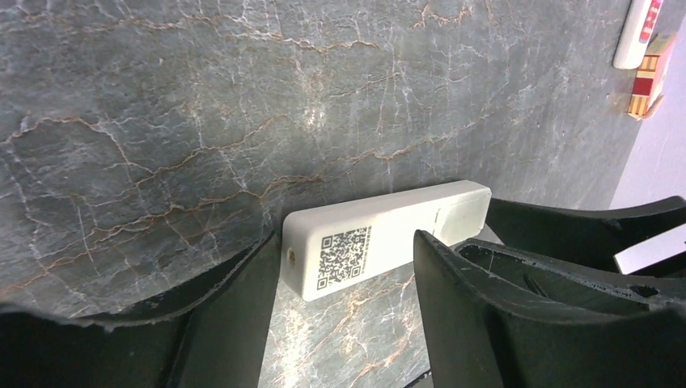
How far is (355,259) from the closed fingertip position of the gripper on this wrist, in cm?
1.5

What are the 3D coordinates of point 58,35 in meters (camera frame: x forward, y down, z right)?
(0.087, -0.040, -0.073)

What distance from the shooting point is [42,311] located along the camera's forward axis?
0.103m

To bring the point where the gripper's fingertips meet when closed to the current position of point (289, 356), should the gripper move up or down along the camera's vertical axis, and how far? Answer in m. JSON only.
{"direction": "down", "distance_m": 0.067}

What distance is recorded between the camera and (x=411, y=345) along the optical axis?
0.275m

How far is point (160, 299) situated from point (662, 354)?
0.288 ft

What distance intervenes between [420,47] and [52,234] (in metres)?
0.166

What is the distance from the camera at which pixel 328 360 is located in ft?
0.682

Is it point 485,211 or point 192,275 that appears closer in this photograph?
point 192,275

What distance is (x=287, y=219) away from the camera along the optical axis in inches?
5.86

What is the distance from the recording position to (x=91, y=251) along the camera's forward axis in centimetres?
10.7

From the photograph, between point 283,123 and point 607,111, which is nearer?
point 283,123

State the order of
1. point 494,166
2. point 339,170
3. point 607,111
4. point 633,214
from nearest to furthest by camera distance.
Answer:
point 339,170 < point 633,214 < point 494,166 < point 607,111

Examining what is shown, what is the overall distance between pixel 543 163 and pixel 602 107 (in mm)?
153

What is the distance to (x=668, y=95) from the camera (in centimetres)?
59.7

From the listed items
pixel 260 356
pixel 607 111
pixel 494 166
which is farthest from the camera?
pixel 607 111

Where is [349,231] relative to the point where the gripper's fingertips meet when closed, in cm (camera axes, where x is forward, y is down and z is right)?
(0.1, -0.3, 0.2)

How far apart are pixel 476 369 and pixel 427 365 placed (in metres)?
0.263

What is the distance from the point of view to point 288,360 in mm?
184

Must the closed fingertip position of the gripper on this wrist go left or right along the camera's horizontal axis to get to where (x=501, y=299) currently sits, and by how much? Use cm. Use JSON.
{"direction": "right", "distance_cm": 3.6}

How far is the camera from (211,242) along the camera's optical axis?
0.133m

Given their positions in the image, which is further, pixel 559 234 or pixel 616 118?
pixel 616 118

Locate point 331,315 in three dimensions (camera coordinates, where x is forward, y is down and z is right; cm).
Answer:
(19.6, 6.8, -1.0)

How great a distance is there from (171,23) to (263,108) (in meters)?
0.039

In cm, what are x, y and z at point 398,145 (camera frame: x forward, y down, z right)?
(18.7, -2.7, 2.7)

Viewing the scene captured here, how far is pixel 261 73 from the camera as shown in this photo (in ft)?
0.409

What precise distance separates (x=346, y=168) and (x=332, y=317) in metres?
0.087
